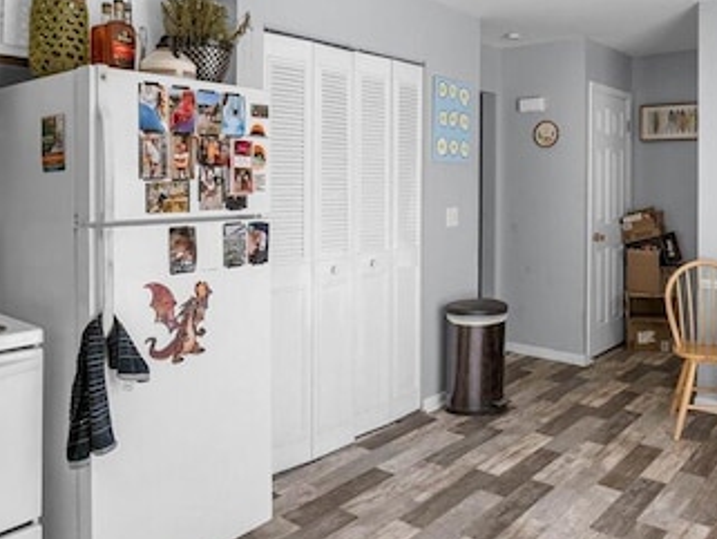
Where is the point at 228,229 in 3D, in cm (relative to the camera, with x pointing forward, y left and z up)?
(262, 48, 15)

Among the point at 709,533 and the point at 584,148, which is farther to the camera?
the point at 584,148

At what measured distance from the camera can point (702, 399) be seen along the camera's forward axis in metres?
4.36

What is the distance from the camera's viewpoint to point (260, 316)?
2771mm

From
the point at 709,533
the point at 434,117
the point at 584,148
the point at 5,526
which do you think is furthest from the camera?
the point at 584,148

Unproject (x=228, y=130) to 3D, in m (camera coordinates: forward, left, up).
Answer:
(2.60, 0.48, 0.52)

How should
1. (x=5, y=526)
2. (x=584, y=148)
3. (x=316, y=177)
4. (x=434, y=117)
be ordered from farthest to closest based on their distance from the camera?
(x=584, y=148) > (x=434, y=117) > (x=316, y=177) > (x=5, y=526)

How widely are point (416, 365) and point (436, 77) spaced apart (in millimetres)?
1758

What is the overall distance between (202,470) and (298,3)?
7.02 ft

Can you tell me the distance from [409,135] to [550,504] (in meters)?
2.11

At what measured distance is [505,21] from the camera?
4.69m

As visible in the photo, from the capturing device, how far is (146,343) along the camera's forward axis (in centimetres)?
239

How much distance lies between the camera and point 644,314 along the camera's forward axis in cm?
583

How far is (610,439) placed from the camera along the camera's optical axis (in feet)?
12.6

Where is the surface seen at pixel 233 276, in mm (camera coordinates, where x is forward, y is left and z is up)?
(2656, 463, -20)

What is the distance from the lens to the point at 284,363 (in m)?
3.43

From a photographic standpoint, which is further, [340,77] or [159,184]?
[340,77]

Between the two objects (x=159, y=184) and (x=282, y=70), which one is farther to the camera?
(x=282, y=70)

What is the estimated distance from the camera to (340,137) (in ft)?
11.9

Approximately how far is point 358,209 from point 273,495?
1477mm

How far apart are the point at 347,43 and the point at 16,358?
2248mm

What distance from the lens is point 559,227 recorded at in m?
5.42

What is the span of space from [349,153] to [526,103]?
2.39 m
